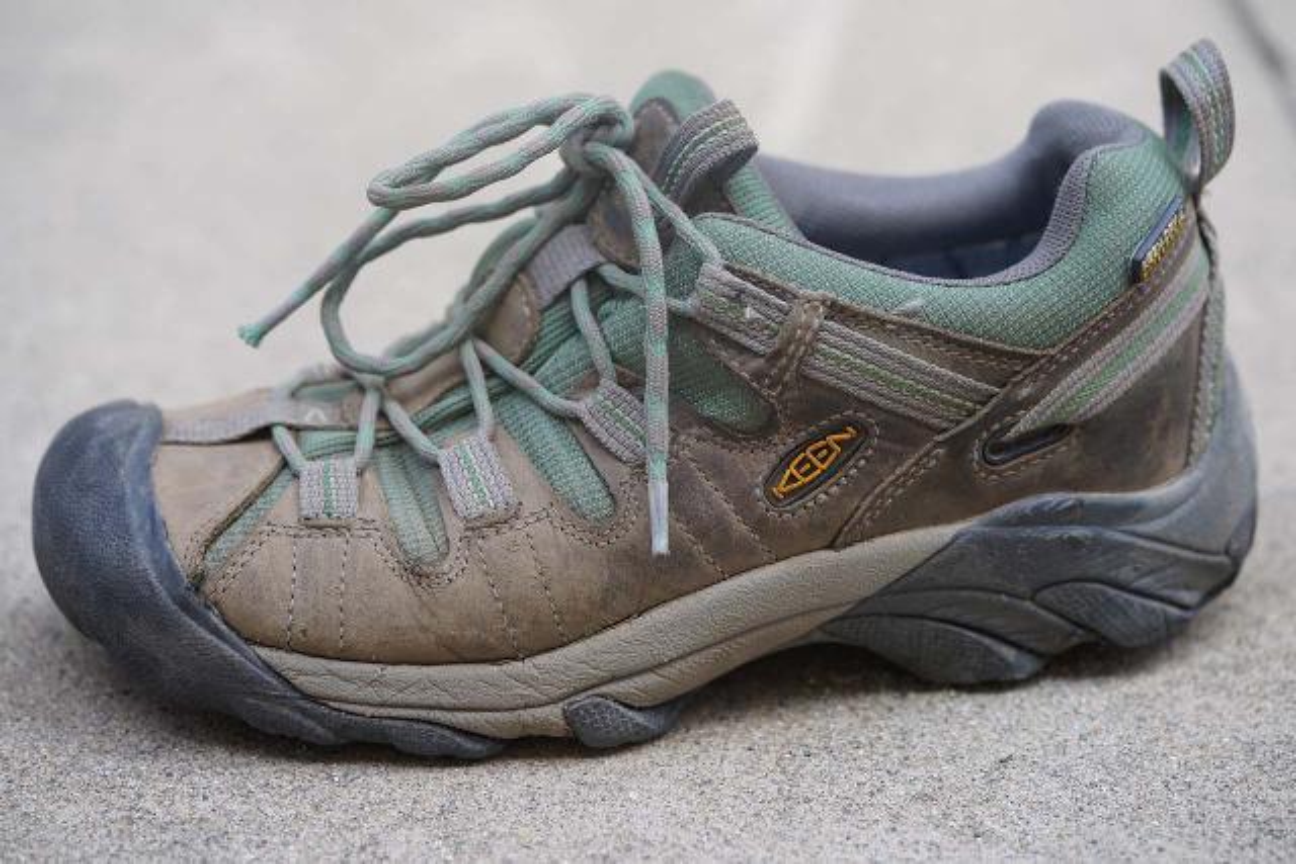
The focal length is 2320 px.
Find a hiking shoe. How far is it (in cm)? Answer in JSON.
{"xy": [691, 438], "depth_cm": 52.6}
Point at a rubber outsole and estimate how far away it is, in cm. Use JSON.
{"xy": [904, 622], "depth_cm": 55.3}
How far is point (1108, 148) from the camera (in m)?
0.540
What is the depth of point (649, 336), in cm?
51.4
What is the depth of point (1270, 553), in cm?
63.3
